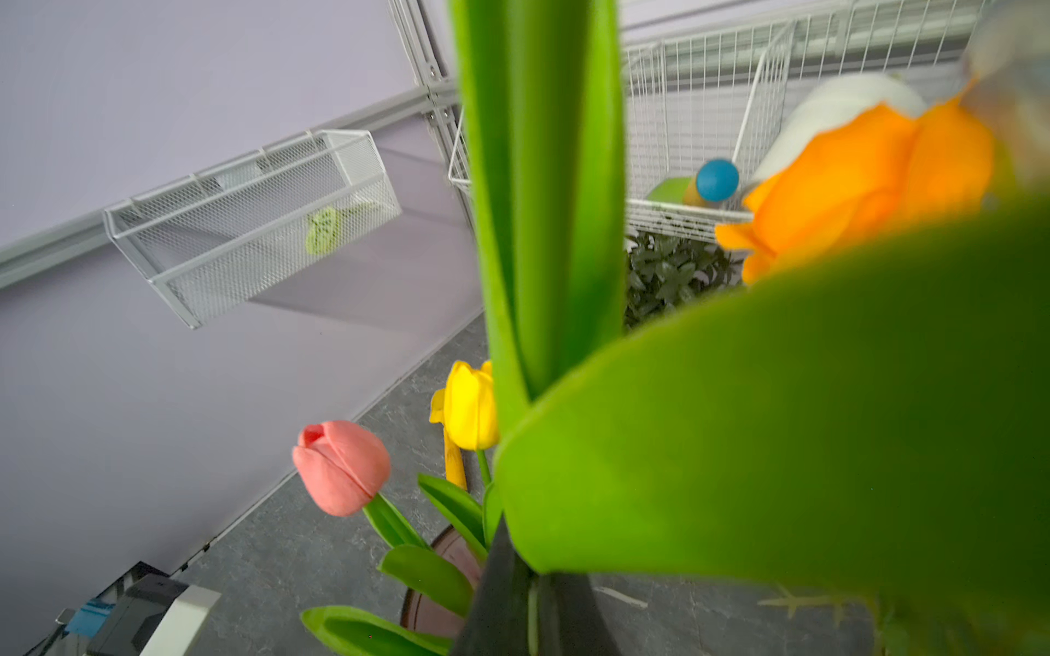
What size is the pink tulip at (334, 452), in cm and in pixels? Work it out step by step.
Actual size ≈ 4.4 cm
Endpoints: (316, 424), (368, 502)
Size in pixels = √((368 - 316)² + (502 - 424)²) = 94 px
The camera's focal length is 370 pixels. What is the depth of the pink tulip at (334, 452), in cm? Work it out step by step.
Distance = focal length × actual size / size in pixels = 370 × 4.4 / 94 = 17.3 cm
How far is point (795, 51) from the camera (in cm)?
29.8
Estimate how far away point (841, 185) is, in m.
0.097
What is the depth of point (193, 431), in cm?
51.6
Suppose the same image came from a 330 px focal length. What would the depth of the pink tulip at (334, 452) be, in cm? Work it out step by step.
Distance = focal length × actual size / size in pixels = 330 × 4.4 / 94 = 15.4 cm
